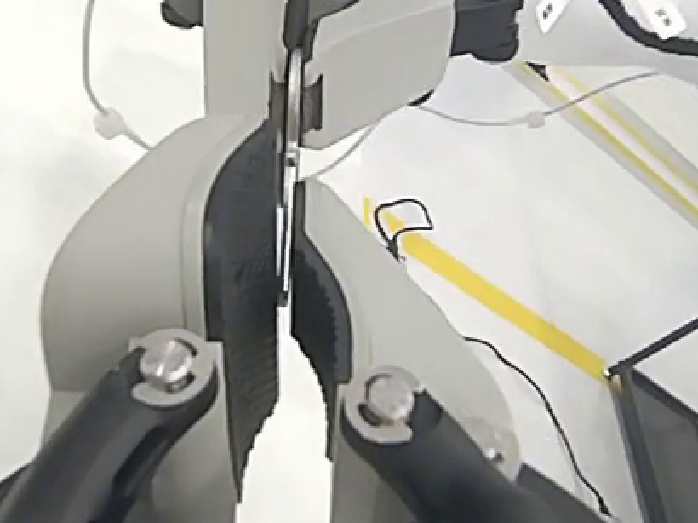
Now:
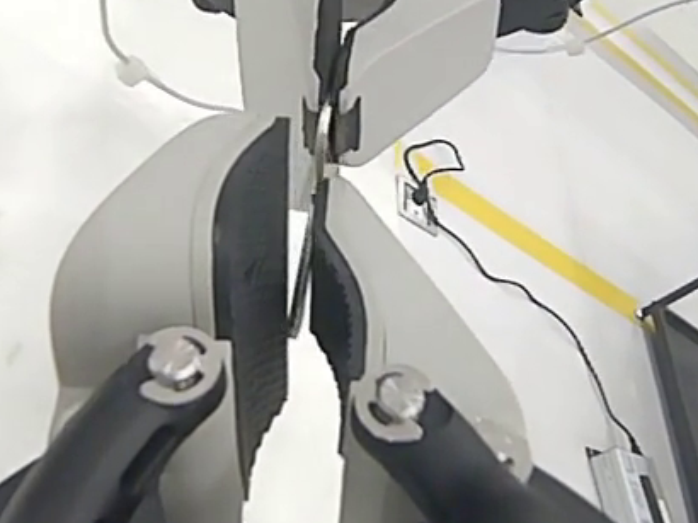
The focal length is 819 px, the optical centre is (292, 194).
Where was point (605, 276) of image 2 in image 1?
[572, 336]
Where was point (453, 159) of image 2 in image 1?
[422, 217]
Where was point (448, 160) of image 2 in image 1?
[417, 219]
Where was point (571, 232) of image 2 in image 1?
[538, 291]
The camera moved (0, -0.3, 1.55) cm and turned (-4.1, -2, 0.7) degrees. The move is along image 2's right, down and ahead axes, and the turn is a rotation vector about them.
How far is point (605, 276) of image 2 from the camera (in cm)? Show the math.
Match in image 1: (572, 336)
Lens distortion: small
Corrected for the turn = (572, 336) rotated by (4.1, 2, -0.7) degrees = (603, 274)
Shift in x = 603 - 605 = -2 px, too small to triangulate
Estimated depth ~ 226.4 cm
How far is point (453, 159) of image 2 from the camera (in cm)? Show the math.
Match in image 1: (422, 217)
Lens distortion: small
Corrected for the turn = (422, 217) rotated by (4.1, 2, -0.7) degrees = (452, 157)
Shift in y = 157 - 159 = -2 px, too small to triangulate
Estimated depth ~ 210.4 cm
